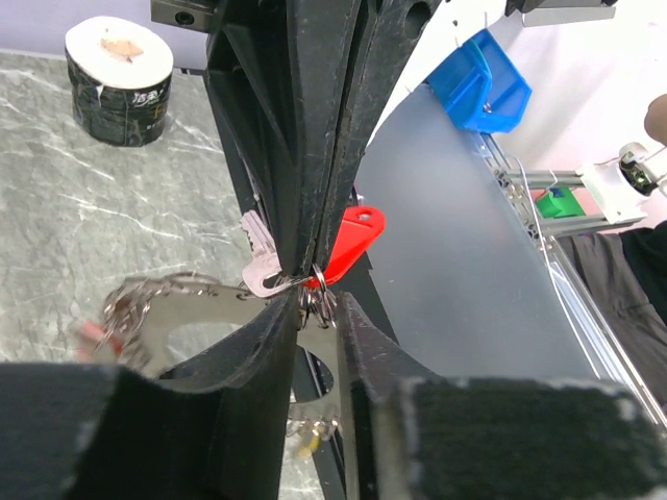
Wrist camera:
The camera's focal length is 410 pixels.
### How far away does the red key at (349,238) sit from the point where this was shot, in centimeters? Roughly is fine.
The camera is 15 cm from the red key at (349,238).

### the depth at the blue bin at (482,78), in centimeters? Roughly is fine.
Around 77 cm.

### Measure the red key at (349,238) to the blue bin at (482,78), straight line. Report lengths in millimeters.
My estimate is 746 mm.

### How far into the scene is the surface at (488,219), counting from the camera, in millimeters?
The surface at (488,219) sits about 731 mm away.

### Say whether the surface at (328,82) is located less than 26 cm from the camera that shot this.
Yep

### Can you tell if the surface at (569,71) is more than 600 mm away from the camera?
Yep

